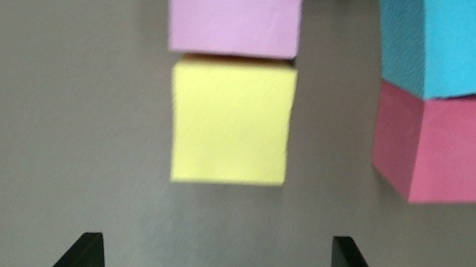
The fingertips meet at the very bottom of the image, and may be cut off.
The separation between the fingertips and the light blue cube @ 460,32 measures 15.9 centimeters.
